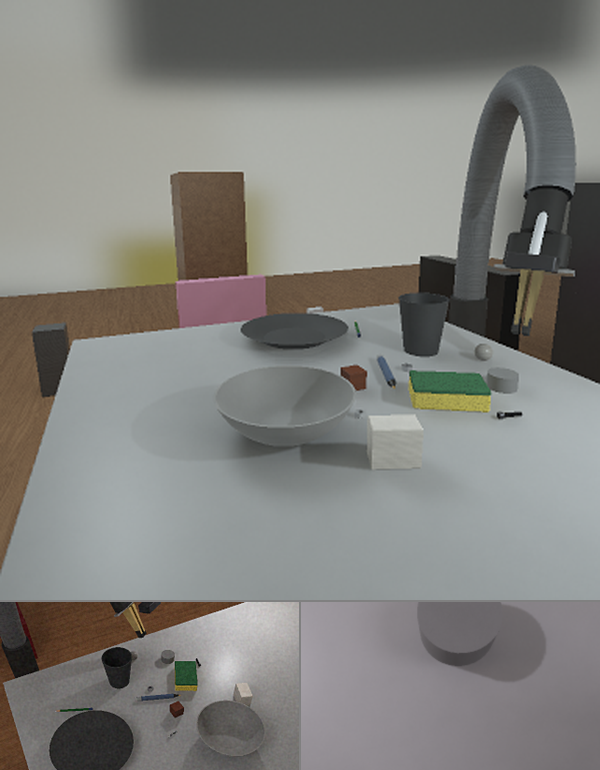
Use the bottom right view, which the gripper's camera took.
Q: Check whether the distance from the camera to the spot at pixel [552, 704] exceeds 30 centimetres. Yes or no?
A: no
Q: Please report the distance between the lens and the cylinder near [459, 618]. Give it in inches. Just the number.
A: 6
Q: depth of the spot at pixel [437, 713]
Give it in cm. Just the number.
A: 17
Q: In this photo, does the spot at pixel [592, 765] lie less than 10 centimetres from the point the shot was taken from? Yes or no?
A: no
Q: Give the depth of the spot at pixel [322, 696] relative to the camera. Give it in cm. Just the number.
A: 17
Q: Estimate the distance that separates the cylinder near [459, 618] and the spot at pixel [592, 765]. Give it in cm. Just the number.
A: 10
